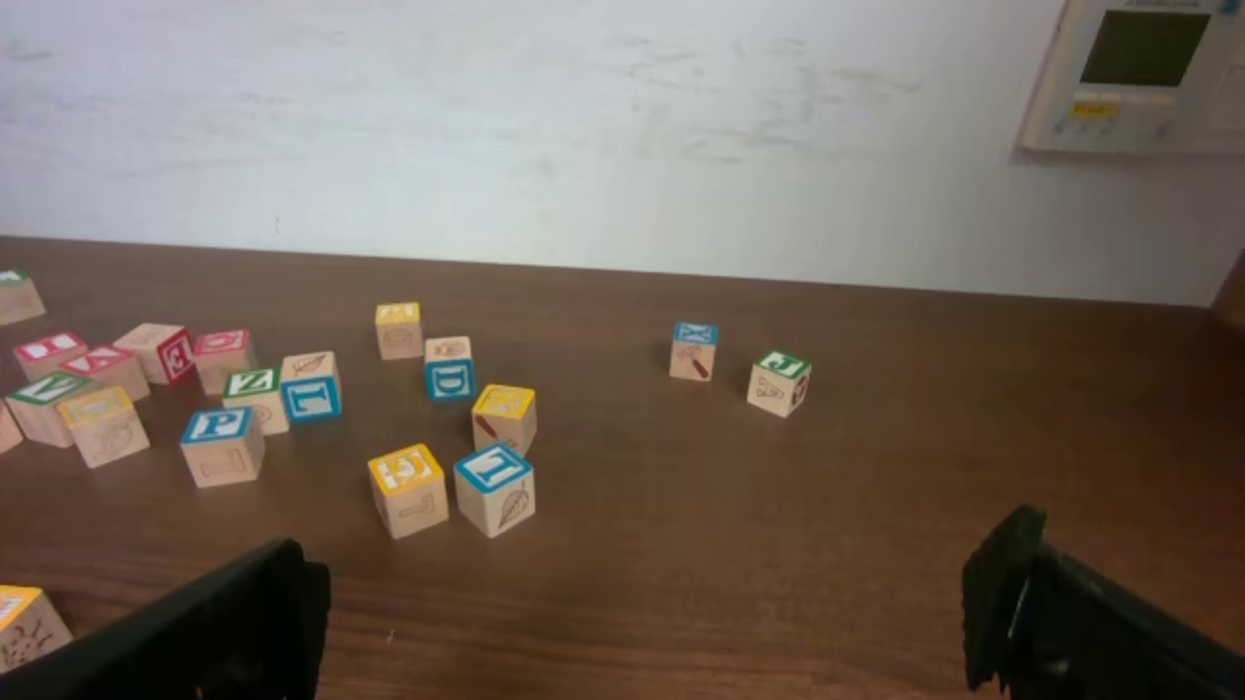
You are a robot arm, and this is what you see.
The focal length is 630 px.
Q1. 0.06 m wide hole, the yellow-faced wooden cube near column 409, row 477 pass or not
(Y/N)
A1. Y

